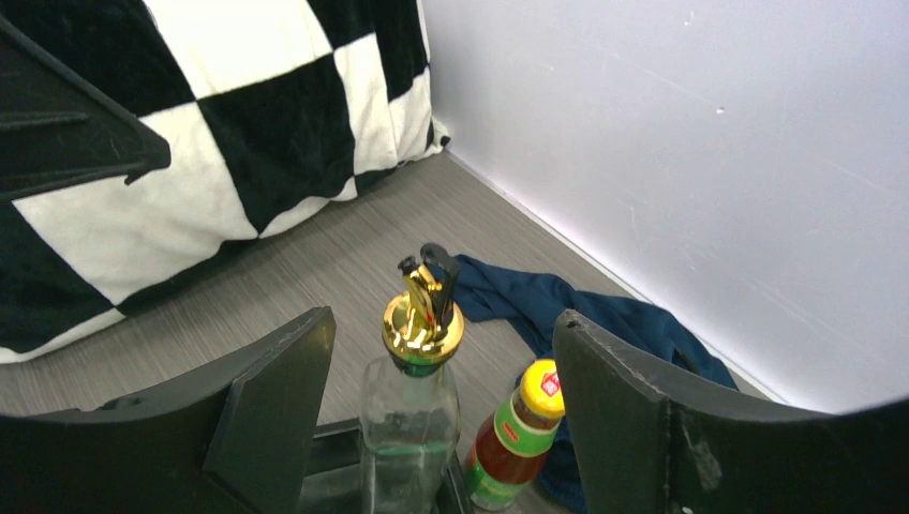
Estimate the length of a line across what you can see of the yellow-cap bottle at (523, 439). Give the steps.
True size ≈ 4.5 cm
Endpoints: (492, 415), (547, 457)
Size in the image = √((547 − 492)² + (457 − 415)²) = 69 px
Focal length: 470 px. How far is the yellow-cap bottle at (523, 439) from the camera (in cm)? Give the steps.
Depth = focal length × true size ÷ size in the image = 470 × 4.5 ÷ 69 = 30.7 cm
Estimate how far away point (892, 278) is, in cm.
40.5
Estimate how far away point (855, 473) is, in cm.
4.4
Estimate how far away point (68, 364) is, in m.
0.428
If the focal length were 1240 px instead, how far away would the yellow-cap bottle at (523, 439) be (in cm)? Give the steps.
Depth = focal length × true size ÷ size in the image = 1240 × 4.5 ÷ 69 = 80.9 cm
